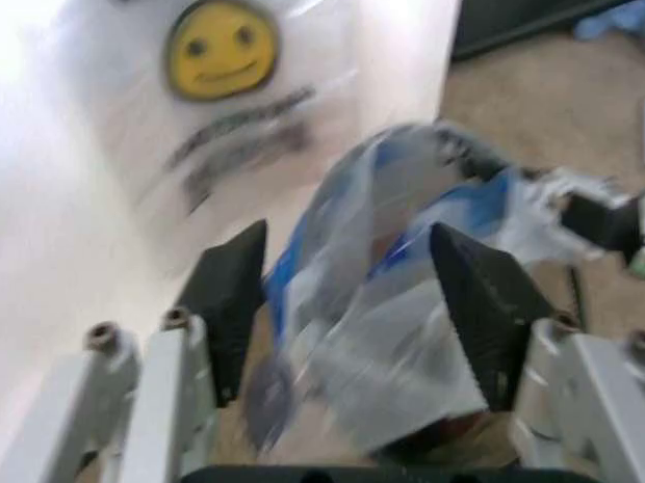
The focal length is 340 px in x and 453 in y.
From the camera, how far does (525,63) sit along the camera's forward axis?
0.99m

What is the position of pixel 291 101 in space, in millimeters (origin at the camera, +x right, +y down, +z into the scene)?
(-39, -136, 437)

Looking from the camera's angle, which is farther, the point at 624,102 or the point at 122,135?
the point at 624,102

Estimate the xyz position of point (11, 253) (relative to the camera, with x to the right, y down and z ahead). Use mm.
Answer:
(-321, 10, 347)

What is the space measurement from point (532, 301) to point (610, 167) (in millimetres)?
941

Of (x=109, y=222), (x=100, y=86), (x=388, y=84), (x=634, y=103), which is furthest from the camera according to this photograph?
(x=634, y=103)

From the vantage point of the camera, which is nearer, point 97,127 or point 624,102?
point 97,127

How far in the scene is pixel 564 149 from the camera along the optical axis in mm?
829

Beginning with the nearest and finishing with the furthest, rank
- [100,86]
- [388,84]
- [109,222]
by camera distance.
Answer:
[100,86] → [109,222] → [388,84]

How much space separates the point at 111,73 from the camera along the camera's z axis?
1.009 feet

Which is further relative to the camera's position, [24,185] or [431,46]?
[431,46]

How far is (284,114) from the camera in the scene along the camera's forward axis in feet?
1.46

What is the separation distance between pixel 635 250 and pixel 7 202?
53.7cm

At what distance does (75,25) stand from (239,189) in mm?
242

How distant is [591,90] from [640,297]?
49.3cm

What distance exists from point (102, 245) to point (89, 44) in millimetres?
193

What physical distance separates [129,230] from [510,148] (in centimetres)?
84.7

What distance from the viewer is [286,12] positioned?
37.5cm

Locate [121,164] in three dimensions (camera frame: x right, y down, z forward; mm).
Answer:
(-209, -60, 350)

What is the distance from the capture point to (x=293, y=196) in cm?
60.4

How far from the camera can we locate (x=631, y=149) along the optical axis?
811 millimetres

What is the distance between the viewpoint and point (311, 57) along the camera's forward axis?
0.42m

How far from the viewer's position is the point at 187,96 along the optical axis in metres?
0.38
